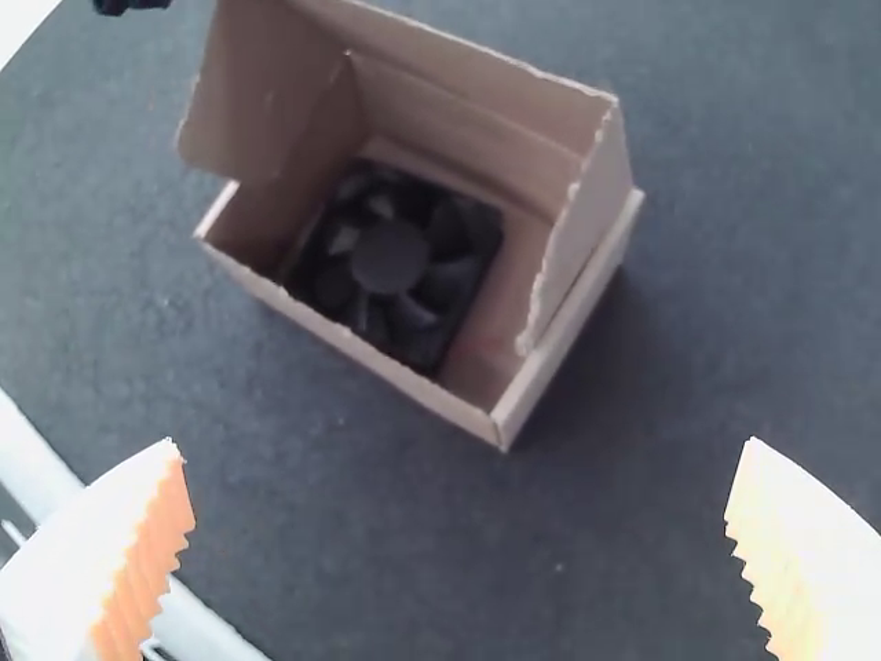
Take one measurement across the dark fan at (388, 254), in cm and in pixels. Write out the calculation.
True span ≈ 9.7 cm
Opposite edges: (319, 219), (473, 298)
Span in pixels = √((473 - 319)² + (298 - 219)²) = 173 px
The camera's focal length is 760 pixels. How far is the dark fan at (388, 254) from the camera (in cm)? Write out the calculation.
Distance from the camera = focal length · true span / span in pixels = 760 · 9.7 / 173 = 42.6 cm
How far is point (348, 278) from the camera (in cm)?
40.6
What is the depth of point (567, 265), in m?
0.295
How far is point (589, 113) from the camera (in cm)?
29.1
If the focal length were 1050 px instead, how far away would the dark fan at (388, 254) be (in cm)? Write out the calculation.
Distance from the camera = focal length · true span / span in pixels = 1050 · 9.7 / 173 = 58.9 cm
